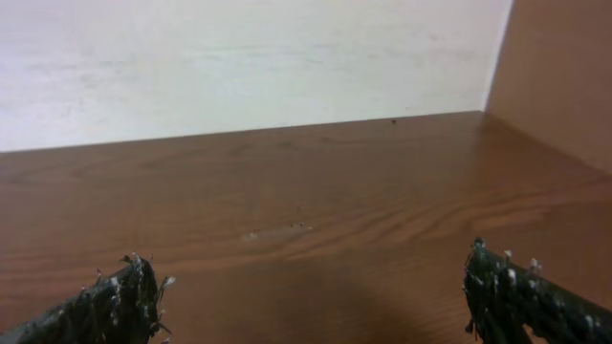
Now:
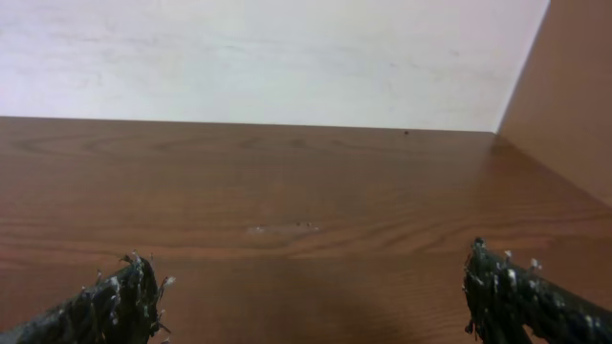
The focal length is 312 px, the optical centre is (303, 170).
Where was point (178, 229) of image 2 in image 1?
[173, 245]
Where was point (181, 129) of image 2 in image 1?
[169, 145]
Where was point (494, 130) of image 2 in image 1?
[482, 108]
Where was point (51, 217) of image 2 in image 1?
[45, 247]
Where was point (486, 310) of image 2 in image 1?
on the gripper
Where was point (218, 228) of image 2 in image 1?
[212, 239]
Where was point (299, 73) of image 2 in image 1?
[280, 75]
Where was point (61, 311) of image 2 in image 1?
on the gripper
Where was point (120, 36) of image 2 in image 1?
[98, 60]
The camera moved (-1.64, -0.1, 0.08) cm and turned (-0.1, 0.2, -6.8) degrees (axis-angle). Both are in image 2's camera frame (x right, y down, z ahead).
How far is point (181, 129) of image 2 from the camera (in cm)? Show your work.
Same point in image 1: (169, 145)
Lens distortion: small
Without the rotation = (169, 145) rotated by (0.1, -0.2, 6.8) degrees = (172, 129)
Shift in x = 172 - 181 = -9 px, too small to triangulate
Depth ≈ 56.5 cm
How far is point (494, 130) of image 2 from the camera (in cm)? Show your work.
Same point in image 1: (482, 108)
Lens distortion: small
Without the rotation = (482, 108) rotated by (0.1, -0.2, 6.8) degrees = (487, 129)
Shift in x = 487 - 494 = -7 px, too small to triangulate
Depth ≈ 70.1 cm
